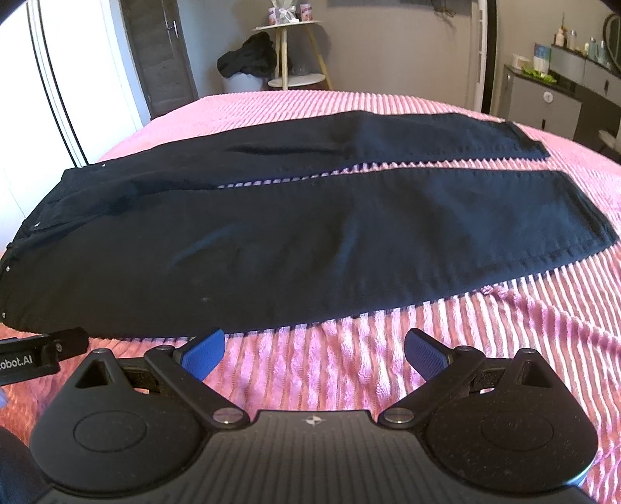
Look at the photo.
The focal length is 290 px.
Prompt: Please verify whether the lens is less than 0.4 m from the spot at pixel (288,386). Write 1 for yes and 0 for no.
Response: 1

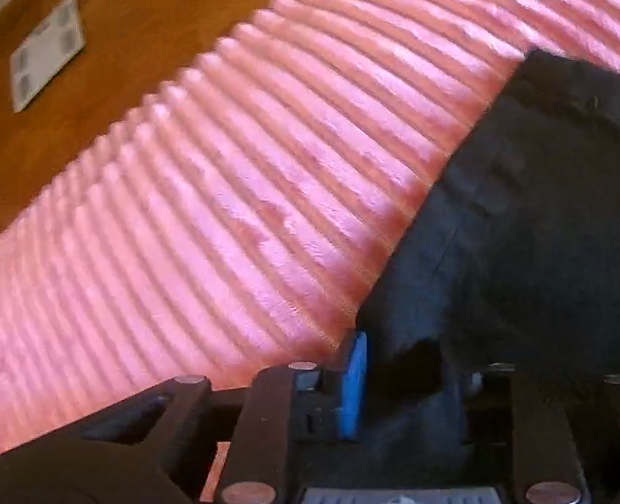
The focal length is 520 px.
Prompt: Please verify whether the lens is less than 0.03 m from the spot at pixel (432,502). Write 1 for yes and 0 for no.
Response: 0

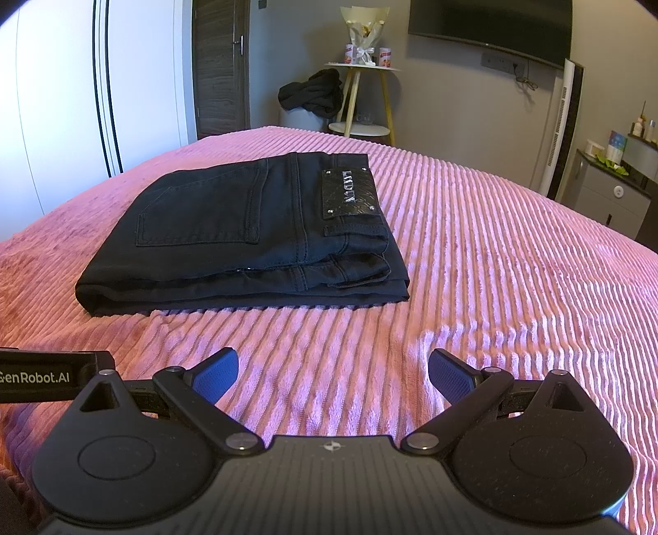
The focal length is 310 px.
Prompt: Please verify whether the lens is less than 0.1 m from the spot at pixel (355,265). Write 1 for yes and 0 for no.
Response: 0

